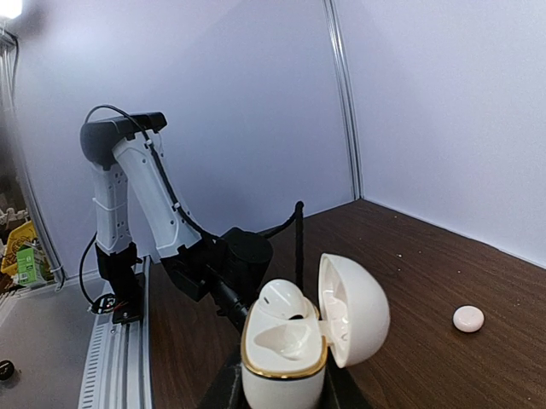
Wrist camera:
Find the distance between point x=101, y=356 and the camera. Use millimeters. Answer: ~396 millimeters
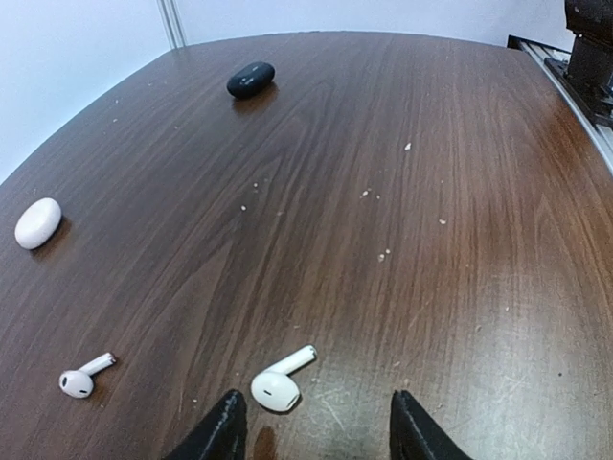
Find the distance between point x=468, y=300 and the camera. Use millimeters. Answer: ~138 millimeters
